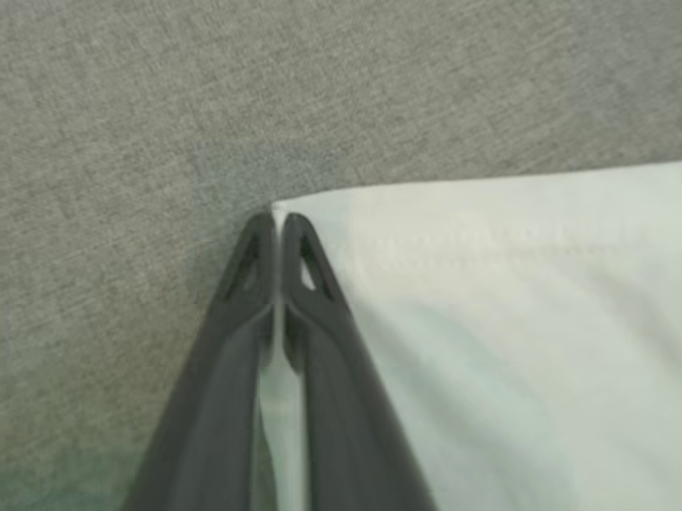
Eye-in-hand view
### The white sleeve at (565,335) and the point at (547,401): distance? (Unit: centimetres) Return JSON.
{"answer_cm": 1.4}

### What distance separates the white sleeve at (565,335) from the camera? (Unit: centimetres) Return JSON.
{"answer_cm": 10.8}

### Let me know the depth of the point at (374,114). (Unit: centimetres) Return JSON.
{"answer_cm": 10.4}

### Say the depth of the point at (547,401). (Unit: centimetres) Return JSON.
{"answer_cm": 10.4}

### Range to the point at (229,213)? (Unit: centimetres) Return JSON.
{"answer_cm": 9.5}

